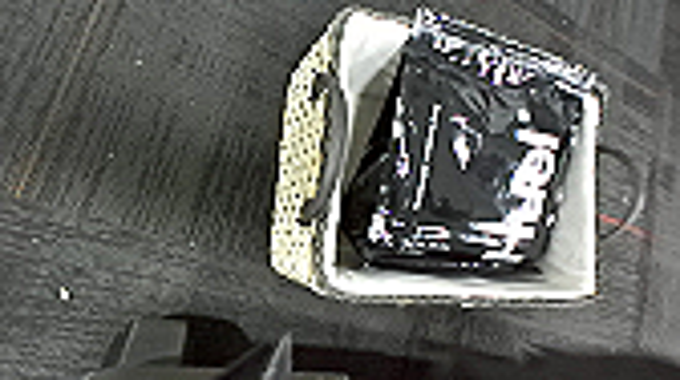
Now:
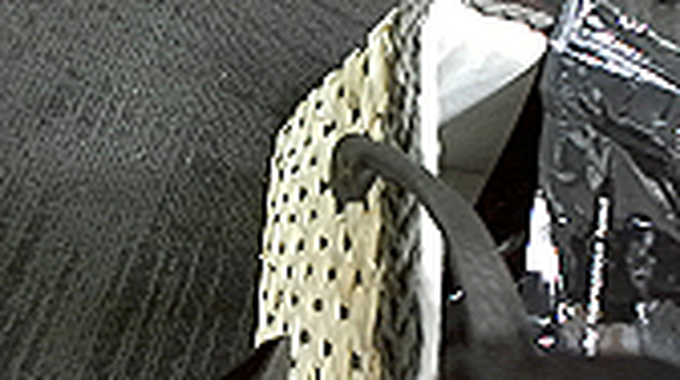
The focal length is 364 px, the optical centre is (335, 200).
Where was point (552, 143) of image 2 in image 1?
[412, 79]
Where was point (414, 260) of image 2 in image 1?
[333, 116]
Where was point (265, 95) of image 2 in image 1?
[285, 54]
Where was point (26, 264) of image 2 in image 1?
[169, 136]
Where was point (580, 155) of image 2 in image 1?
[429, 85]
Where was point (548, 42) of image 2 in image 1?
[409, 31]
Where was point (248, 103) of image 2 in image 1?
[276, 58]
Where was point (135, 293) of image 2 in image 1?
[217, 155]
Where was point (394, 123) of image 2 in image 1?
[333, 66]
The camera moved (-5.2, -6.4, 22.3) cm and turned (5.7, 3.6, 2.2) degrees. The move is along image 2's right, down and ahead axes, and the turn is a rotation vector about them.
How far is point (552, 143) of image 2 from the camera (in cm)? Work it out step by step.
In image 1: (412, 79)
Lens distortion: small
With the camera's turn undone = (412, 79) rotated by (-5.7, -3.6, -2.2) degrees = (383, 117)
Disparity in x = 383 - 552 = -169 px
Pixels from centre = 383 - 335 = 48 px
Depth = (focal length * move right - pixels from centre * move ahead) / disparity = (364 * (-5.2) - 48 * 22.3) / (-169) = (-1892.8 - 1070.4) / (-169) = -2963.2 / (-169) = 17.5 cm
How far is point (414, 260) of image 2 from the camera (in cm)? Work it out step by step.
In image 1: (333, 116)
Lens distortion: small
With the camera's turn undone = (333, 116) rotated by (-5.7, -3.6, -2.2) degrees = (308, 154)
Disparity in x = 308 - 414 = -106 px
Pixels from centre = 308 - 335 = -27 px
Depth = (focal length * move right - pixels from centre * move ahead) / disparity = (364 * (-5.2) - (-27) * 22.3) / (-106) = (-1892.8 - (-602.1)) / (-106) = -1290.7 / (-106) = 12.2 cm
